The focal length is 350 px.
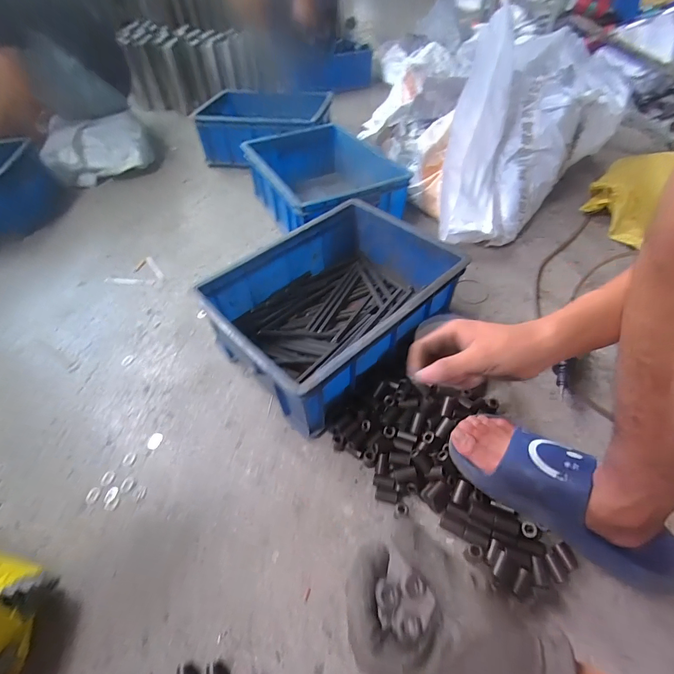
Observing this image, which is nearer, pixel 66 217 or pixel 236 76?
pixel 66 217

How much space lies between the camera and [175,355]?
0.686 meters

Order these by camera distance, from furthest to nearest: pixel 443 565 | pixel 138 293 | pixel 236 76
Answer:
pixel 236 76 > pixel 138 293 > pixel 443 565

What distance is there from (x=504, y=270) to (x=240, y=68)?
160.6cm

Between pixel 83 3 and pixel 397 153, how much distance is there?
111.2cm

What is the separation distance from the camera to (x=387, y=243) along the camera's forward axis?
73.1cm

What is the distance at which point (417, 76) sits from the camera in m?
1.061

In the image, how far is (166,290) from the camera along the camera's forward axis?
815mm

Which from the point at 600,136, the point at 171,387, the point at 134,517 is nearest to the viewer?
the point at 134,517

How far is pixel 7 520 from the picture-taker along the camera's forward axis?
501 mm

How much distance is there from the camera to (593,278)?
768 millimetres

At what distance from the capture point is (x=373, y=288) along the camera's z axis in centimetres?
74.3

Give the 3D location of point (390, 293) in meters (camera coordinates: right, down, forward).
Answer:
(0.110, -0.089, 0.722)

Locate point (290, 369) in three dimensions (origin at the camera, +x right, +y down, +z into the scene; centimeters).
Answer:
(-8.4, 5.8, 64.1)

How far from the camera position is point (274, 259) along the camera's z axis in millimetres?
659

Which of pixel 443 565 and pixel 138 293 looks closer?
pixel 443 565

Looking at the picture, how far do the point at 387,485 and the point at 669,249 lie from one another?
41.2cm

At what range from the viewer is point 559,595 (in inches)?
16.35

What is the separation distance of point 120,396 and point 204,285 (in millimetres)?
253

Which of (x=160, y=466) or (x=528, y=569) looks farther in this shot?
(x=160, y=466)

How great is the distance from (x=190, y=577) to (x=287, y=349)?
0.362 metres

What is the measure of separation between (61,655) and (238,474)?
263 millimetres

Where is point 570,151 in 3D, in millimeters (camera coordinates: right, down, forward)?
(683, -544, 1034)
